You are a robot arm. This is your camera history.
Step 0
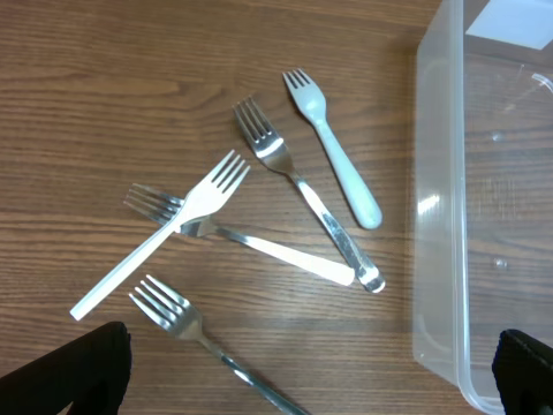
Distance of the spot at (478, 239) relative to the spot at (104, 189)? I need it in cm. ~31.7 cm
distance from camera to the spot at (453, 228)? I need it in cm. ~22.2 cm
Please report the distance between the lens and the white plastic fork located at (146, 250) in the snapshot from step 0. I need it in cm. ~29.8 cm
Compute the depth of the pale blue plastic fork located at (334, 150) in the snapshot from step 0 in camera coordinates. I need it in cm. ~32.1 cm
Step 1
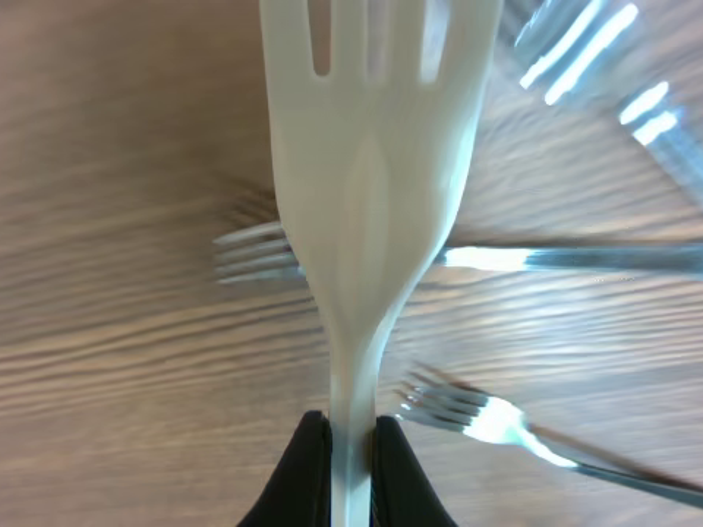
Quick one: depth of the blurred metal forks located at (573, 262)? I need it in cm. ~18.0 cm
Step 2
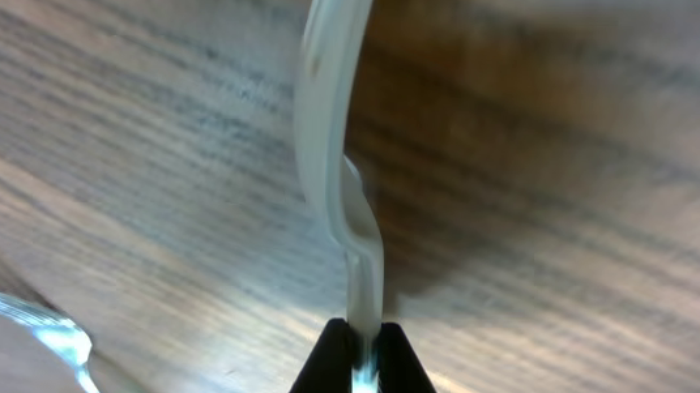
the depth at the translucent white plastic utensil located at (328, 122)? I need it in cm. ~7.0 cm
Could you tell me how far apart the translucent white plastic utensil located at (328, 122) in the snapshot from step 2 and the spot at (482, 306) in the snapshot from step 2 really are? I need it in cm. ~5.7 cm
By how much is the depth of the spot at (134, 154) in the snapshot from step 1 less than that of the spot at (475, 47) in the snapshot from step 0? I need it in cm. 17.3 cm
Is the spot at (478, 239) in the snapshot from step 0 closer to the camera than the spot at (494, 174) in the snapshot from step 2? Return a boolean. false
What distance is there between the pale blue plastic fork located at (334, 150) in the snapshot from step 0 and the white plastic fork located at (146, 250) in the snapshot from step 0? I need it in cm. ~17.2 cm
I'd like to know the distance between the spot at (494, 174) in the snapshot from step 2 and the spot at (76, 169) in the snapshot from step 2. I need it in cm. ~8.8 cm
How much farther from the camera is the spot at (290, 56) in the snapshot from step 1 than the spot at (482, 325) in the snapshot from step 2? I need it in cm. 4.9 cm
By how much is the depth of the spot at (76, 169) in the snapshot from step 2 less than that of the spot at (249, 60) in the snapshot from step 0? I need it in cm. 24.8 cm
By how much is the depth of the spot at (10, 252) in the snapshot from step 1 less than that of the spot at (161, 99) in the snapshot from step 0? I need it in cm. 13.9 cm
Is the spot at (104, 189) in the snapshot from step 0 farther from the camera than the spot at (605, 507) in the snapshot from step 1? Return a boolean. true
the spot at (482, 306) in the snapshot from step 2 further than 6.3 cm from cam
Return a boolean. true
